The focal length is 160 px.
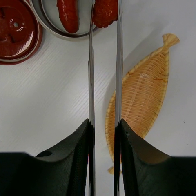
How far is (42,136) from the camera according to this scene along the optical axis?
0.342 meters

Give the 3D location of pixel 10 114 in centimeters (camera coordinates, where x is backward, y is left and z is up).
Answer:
(-31.7, 16.8, -3.1)

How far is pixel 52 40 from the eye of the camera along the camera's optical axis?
0.913 feet

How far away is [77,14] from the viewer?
0.264 metres

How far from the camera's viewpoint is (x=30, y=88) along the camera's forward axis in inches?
11.96

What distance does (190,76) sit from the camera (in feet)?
1.091

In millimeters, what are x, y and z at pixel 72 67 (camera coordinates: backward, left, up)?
(-299, 46, 55)

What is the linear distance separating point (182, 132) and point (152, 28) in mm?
261

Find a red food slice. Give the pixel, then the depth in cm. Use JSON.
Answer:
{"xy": [105, 12], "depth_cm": 20.2}

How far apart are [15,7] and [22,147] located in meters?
0.263

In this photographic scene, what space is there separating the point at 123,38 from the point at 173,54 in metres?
0.110

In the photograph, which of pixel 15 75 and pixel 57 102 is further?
pixel 57 102

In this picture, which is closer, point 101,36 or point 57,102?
point 101,36

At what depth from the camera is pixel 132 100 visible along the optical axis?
32.9 centimetres

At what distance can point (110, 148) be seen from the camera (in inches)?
12.89

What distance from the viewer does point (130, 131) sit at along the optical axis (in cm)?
10.9

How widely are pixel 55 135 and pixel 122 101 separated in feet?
0.524
